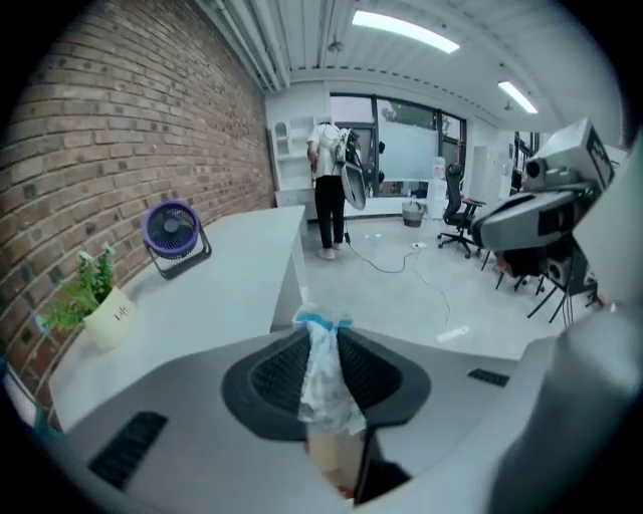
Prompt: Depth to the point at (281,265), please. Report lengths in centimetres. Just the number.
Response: 35.3

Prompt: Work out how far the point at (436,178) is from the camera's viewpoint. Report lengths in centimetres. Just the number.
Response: 242.0

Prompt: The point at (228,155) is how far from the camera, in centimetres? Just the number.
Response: 100.9

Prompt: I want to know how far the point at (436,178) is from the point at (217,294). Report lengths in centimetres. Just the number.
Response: 373.5

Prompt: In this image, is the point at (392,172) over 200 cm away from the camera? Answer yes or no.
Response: yes

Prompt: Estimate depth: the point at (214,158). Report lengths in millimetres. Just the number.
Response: 837

